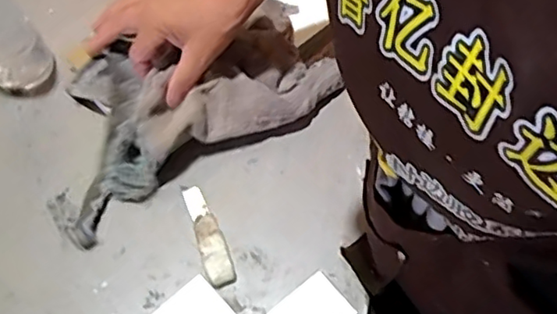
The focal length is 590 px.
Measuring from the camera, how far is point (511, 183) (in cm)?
23.3

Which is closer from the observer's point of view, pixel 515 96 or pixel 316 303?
pixel 515 96

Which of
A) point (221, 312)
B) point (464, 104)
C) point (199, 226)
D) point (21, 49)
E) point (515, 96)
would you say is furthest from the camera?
point (21, 49)

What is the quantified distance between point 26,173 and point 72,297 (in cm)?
14.1

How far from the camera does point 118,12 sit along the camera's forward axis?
57.0 cm

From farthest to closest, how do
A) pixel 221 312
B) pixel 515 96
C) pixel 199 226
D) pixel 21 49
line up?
pixel 21 49 → pixel 199 226 → pixel 221 312 → pixel 515 96

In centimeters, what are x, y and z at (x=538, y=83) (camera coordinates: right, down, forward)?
(8.8, -2.5, 20.0)

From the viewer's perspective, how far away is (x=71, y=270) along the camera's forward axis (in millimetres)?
529

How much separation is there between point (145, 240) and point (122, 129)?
10.9 centimetres

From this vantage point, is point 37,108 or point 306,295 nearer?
point 306,295

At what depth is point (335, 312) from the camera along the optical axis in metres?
0.485

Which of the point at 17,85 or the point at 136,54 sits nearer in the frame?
the point at 136,54

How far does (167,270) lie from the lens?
526mm

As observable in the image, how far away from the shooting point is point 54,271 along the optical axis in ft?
1.736

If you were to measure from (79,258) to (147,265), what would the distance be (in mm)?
62

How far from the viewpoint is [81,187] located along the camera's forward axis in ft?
1.866

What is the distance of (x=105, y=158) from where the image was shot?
22.52 inches

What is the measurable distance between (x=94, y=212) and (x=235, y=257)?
5.39 inches

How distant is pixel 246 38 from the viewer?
1.948 feet

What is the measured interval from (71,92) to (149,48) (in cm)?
12.4

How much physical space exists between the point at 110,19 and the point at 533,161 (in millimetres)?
456

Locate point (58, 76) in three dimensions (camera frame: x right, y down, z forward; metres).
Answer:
(-0.231, -0.084, 0.630)

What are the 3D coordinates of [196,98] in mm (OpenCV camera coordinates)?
(-76, -55, 558)
